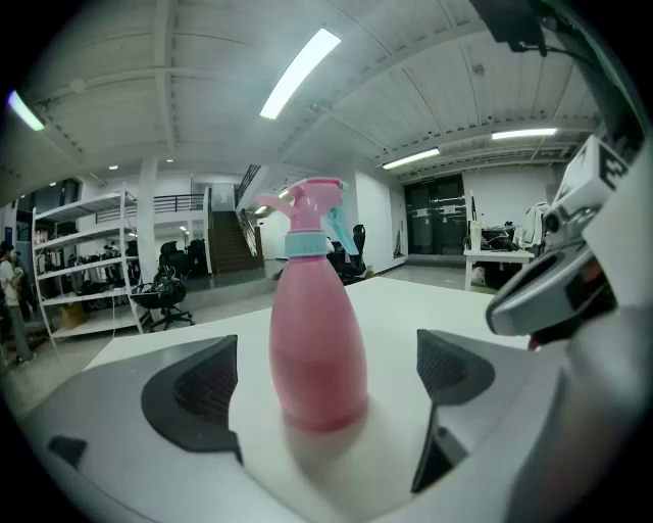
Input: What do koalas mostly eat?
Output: Koalas mostly eat eucalyptus leaves.
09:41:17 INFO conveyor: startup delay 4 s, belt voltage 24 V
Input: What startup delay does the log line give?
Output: The startup delay is 4 s.
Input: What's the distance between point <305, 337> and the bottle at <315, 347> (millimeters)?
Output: 9 millimeters.
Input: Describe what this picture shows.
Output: A pink spray bottle stands on a white table between two open gripper fingers, in a large white room with shelves, chairs and a staircase behind.
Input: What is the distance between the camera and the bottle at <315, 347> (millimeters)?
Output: 92 millimeters.
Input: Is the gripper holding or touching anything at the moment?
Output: No, its fingers are open and there is a gap on each side of the object between them.
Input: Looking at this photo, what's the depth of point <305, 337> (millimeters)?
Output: 92 millimeters.
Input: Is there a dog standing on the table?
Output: No, there isn't.
